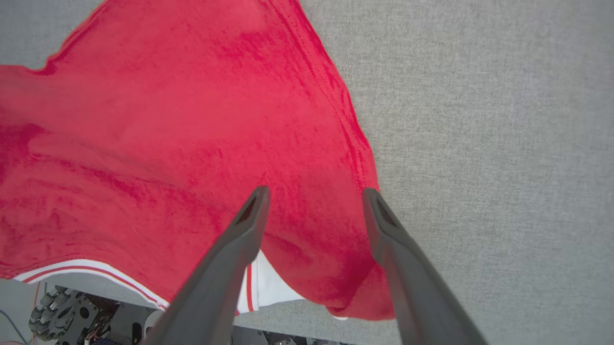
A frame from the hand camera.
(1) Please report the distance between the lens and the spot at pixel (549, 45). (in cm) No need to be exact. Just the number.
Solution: 15
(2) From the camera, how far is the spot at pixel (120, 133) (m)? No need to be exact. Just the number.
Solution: 0.17
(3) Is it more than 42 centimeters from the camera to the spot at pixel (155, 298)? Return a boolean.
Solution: false
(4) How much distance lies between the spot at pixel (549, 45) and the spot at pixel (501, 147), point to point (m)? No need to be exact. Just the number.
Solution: 0.08
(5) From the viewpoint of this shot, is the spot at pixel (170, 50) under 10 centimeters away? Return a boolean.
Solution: false
